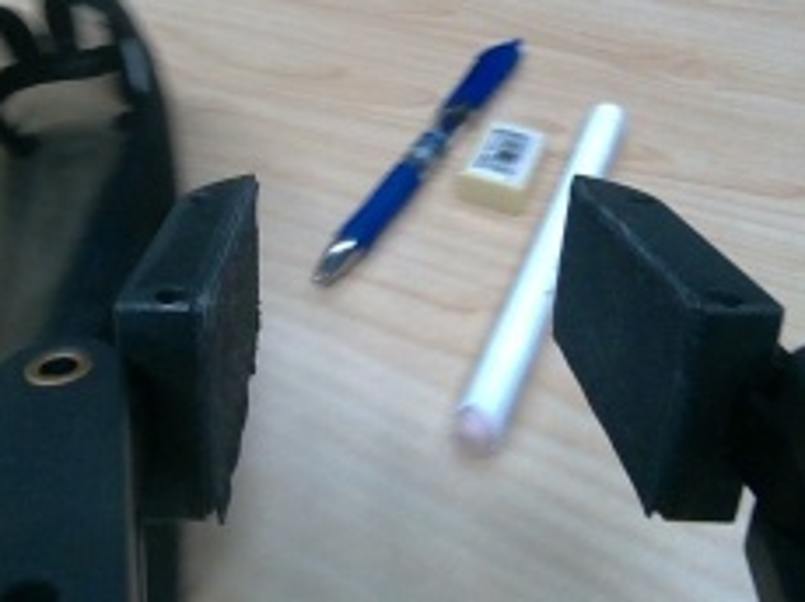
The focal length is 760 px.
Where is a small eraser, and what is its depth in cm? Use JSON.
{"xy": [491, 183], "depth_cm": 25.2}
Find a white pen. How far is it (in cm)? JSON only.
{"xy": [481, 414], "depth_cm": 19.2}
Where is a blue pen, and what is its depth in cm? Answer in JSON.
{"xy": [491, 68], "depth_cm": 30.0}
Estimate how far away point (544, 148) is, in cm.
28.0
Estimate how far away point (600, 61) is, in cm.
31.7
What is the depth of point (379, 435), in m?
0.20
